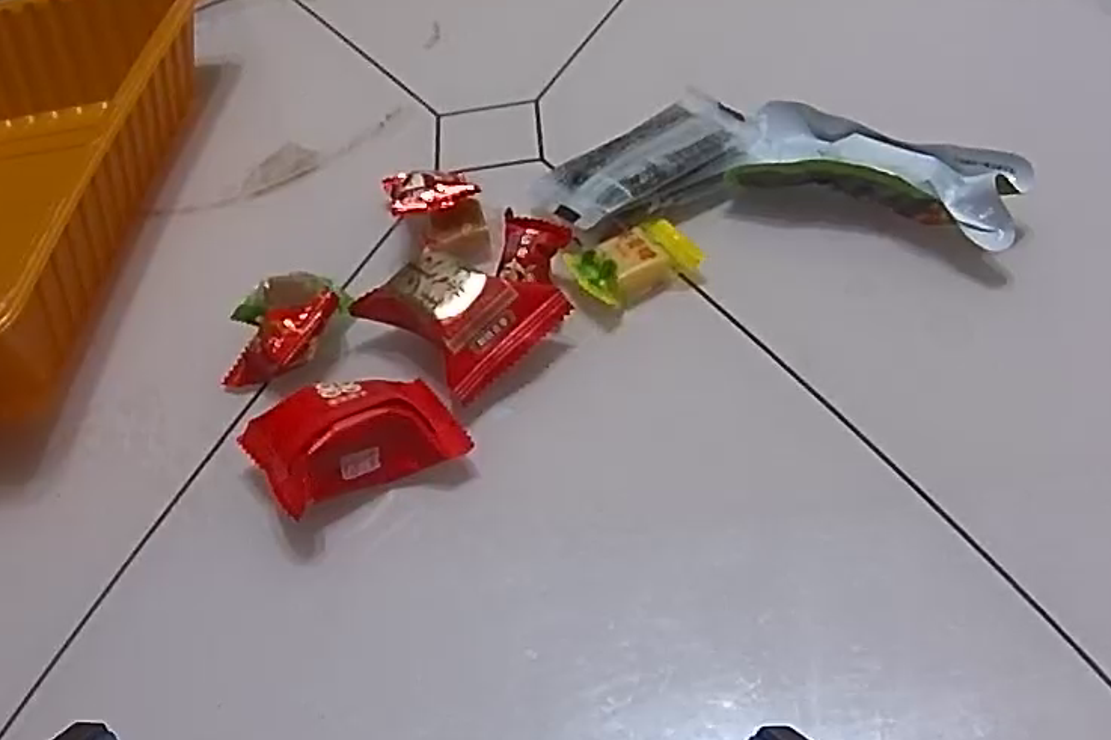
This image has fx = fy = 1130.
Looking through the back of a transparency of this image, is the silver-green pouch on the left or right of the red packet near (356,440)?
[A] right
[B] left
B
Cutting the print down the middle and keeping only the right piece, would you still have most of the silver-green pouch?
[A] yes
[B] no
A
